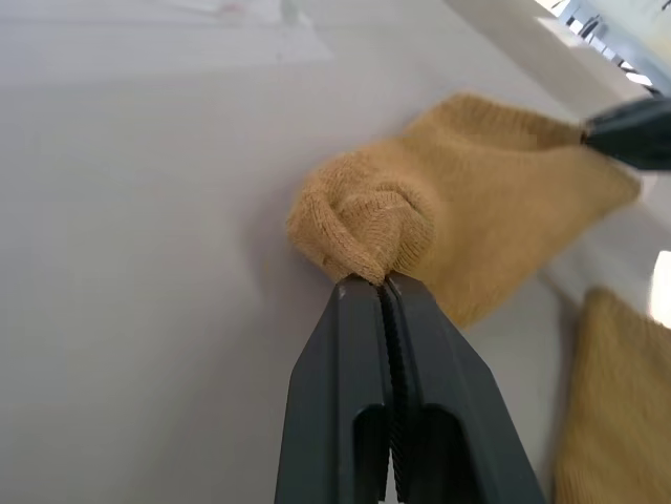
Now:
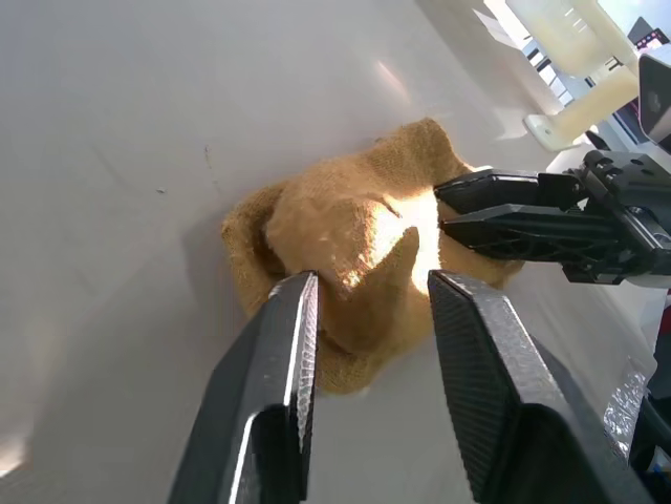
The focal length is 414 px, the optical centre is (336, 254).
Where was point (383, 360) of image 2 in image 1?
moved
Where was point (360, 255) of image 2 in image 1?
moved
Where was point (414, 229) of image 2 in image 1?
moved
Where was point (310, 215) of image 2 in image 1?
moved
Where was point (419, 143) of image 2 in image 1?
moved
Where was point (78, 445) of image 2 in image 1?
out of view
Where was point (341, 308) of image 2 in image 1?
moved
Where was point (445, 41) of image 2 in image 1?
[534, 79]
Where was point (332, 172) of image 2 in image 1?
moved
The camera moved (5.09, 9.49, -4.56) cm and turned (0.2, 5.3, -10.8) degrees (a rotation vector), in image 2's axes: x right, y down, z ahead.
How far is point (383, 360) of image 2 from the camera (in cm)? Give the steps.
In image 1: it moved, so can't triangulate
Depth ≈ 11.5 cm
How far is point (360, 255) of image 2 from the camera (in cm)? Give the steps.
In image 1: it moved, so can't triangulate
Depth ≈ 9.9 cm
